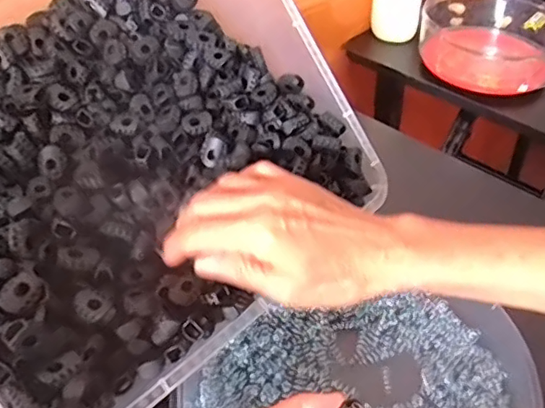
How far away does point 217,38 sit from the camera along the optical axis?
0.461 m

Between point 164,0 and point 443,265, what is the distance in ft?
1.003

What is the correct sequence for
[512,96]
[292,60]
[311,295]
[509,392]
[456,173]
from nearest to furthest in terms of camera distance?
1. [311,295]
2. [509,392]
3. [292,60]
4. [456,173]
5. [512,96]

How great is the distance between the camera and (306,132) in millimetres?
433

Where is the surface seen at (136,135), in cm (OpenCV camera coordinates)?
(-9.4, -4.9, 42.9)

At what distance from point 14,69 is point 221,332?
0.804ft

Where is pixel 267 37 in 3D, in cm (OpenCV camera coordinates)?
(-0.2, -13.0, 44.8)

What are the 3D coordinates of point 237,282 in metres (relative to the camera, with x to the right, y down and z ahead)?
(-0.018, 0.045, 0.337)

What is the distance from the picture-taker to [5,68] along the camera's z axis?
44.0 cm

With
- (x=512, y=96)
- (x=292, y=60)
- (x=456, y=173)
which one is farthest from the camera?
(x=512, y=96)

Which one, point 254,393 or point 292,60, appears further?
point 292,60

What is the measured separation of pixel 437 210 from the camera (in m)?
0.632

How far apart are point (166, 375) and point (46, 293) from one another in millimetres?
79

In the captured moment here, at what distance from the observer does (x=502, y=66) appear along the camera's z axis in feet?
2.374

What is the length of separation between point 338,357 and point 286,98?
0.665 feet

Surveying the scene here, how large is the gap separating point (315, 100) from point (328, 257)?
169 millimetres

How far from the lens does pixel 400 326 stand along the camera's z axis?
435mm

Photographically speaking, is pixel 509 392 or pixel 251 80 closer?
pixel 509 392

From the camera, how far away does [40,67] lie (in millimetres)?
443

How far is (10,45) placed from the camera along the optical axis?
444mm

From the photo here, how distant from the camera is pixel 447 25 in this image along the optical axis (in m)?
0.842

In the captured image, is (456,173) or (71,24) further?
(456,173)

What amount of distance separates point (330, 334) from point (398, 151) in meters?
0.278
